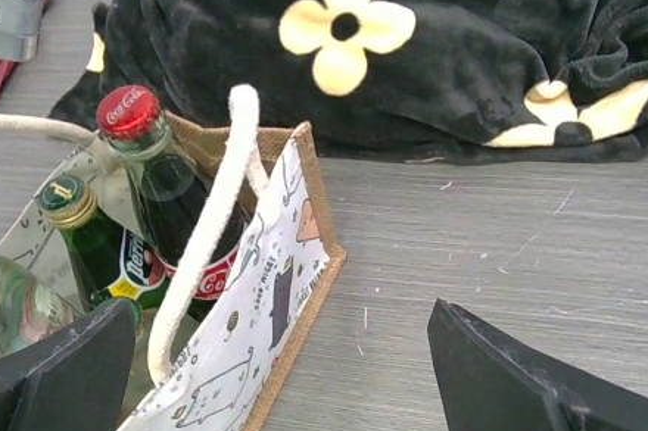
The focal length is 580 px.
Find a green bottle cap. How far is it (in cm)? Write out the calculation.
Position in the image: (65, 199)
Opposite edges: (48, 182), (86, 221)
Apparent span = sqrt((86 - 48)^2 + (221 - 182)^2) = 54 px
Physical span ≈ 3.0 cm
Depth = focal length * physical span / apparent span = 580 * 3.0 / 54 = 32.2 cm
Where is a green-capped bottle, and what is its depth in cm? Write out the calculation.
Position in the image: (117, 265)
Opposite edges: (73, 176), (129, 297)
Apparent span = sqrt((129 - 73)^2 + (297 - 176)^2) = 133 px
Physical span ≈ 8.1 cm
Depth = focal length * physical span / apparent span = 580 * 8.1 / 133 = 35.3 cm
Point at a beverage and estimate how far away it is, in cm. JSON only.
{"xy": [170, 187], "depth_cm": 28.1}
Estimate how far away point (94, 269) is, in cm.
33.4
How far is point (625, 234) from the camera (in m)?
0.44
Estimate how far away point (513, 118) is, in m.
0.47
